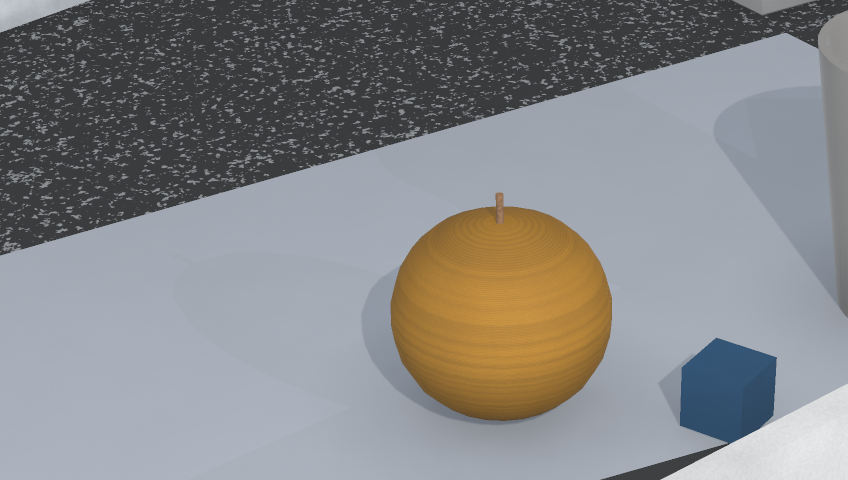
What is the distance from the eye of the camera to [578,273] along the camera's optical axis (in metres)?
0.670

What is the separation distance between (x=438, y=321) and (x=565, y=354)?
4.1 cm

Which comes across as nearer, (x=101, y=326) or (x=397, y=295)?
(x=397, y=295)

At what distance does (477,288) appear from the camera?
0.660 meters

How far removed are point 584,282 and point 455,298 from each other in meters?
0.042

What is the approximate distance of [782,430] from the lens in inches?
18.58

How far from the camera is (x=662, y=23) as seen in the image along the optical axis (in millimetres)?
3320

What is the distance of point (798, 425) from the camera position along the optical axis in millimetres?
474

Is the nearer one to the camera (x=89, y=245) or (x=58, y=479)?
(x=58, y=479)

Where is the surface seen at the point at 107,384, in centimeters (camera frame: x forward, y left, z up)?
(72.5, 10.8, -4.9)

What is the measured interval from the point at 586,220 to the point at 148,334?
0.587 ft

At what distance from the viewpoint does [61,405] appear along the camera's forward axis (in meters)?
0.714

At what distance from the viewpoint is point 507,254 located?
0.664m

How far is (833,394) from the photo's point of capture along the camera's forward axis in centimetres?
48.4

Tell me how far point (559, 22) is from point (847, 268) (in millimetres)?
2624

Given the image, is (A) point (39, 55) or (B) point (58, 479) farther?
(A) point (39, 55)

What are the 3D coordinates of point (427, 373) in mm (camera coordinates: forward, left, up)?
(674, -1, -43)
